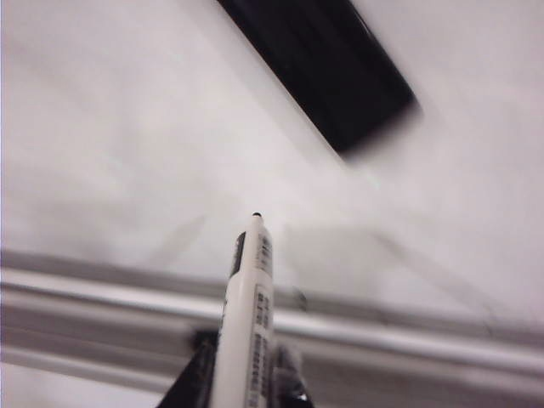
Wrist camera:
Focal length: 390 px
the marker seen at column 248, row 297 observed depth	0.109 m.
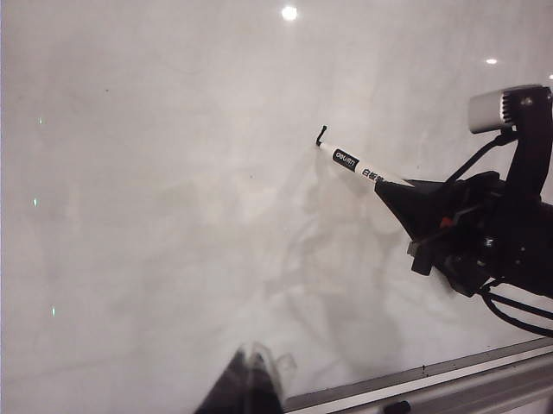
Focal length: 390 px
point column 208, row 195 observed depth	0.360 m.
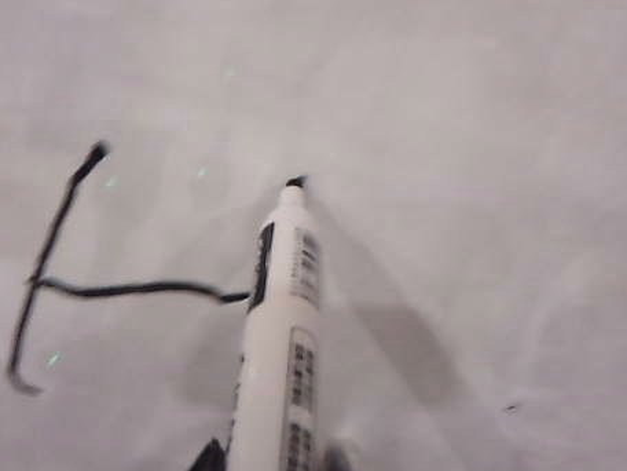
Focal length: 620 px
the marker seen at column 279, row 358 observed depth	0.109 m.
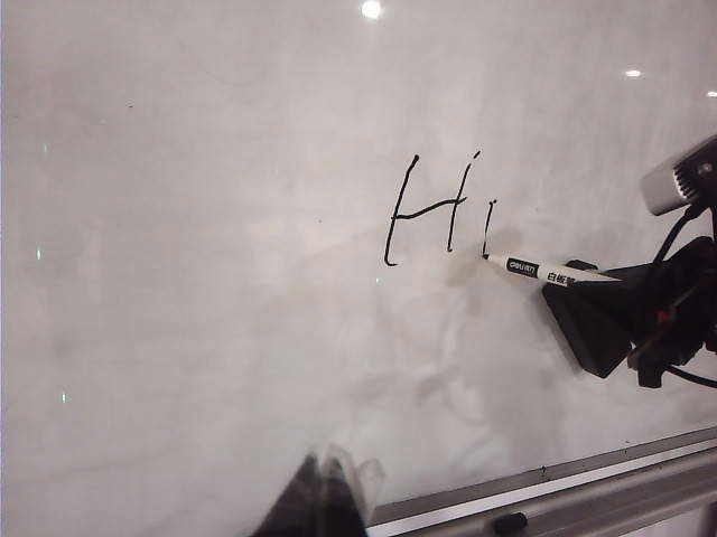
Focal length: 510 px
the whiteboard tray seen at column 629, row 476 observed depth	0.611 m.
